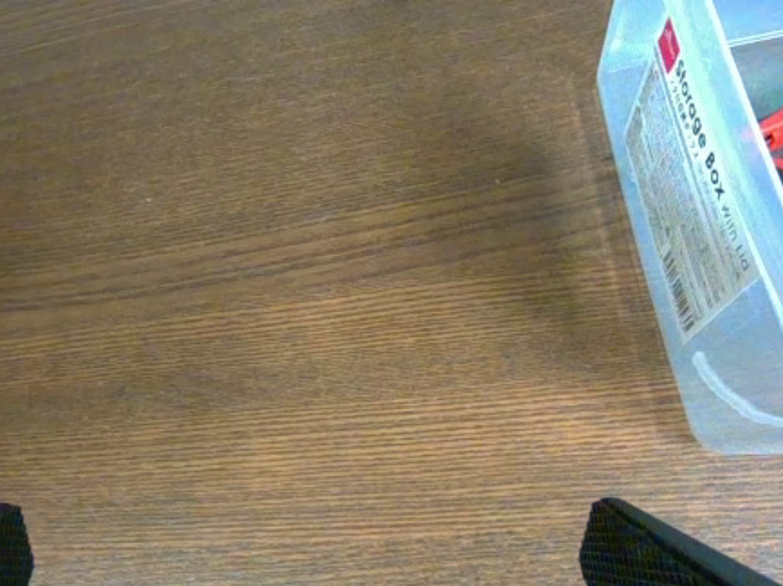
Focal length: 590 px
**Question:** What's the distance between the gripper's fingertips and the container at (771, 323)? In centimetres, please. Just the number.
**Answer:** 10.8

